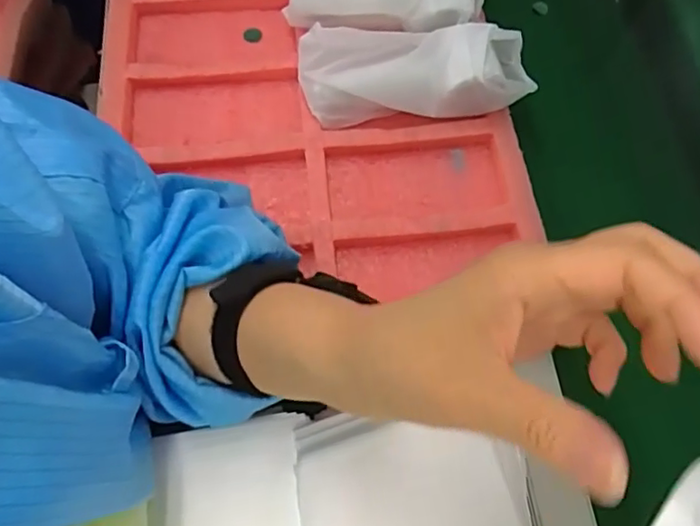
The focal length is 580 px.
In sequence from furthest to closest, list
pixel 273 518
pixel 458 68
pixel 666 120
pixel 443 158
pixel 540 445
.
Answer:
pixel 666 120, pixel 443 158, pixel 458 68, pixel 273 518, pixel 540 445

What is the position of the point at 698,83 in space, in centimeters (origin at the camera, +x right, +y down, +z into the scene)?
(43.7, -22.3, 66.9)

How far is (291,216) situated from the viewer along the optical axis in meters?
0.454

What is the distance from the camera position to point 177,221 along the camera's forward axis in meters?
0.327

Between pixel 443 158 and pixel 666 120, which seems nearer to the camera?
pixel 443 158

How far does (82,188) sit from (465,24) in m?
0.322

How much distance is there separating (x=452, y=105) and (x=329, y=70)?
0.103 m

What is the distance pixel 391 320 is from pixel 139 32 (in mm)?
426

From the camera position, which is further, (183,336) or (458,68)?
(458,68)

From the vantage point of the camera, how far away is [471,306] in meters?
0.208

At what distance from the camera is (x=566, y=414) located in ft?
0.565

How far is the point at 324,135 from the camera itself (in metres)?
0.466

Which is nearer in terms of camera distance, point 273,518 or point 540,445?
point 540,445

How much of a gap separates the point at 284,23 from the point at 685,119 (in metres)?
0.516

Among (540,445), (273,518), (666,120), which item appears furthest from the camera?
(666,120)

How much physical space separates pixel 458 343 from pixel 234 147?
315mm

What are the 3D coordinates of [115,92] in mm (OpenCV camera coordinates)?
(-195, -144, 490)

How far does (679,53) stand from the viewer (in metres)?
0.696

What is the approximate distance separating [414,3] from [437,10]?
2.0 centimetres

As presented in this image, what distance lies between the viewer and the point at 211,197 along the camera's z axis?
33.9 centimetres

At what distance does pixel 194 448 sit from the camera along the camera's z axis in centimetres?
38.0

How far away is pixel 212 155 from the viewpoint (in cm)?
46.0

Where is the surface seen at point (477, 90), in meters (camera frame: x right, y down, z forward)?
(0.102, -0.137, 0.439)
